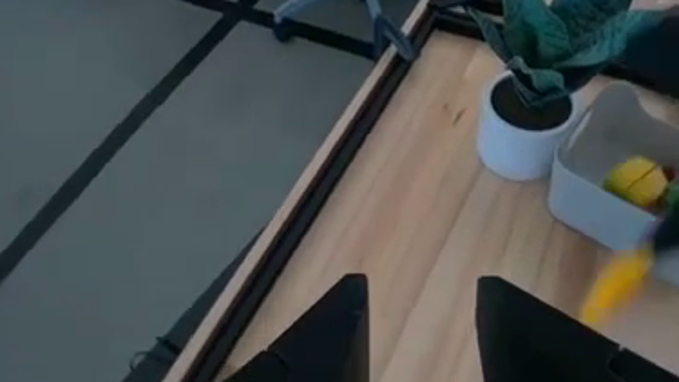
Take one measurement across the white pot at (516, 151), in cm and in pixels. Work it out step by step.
Actual size ~ 8.5 cm
Opposite edges: (480, 116), (561, 142)
Size in pixels = sqrt((561 - 480)**2 + (142 - 116)**2) = 85 px
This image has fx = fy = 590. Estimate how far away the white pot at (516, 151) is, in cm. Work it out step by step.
Depth = focal length * actual size / size in pixels = 590 * 8.5 / 85 = 59.0 cm
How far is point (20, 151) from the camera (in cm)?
188.0
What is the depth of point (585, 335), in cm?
7.9
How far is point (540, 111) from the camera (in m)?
0.59
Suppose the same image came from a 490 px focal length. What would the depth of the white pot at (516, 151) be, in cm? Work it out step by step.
Depth = focal length * actual size / size in pixels = 490 * 8.5 / 85 = 49.0 cm
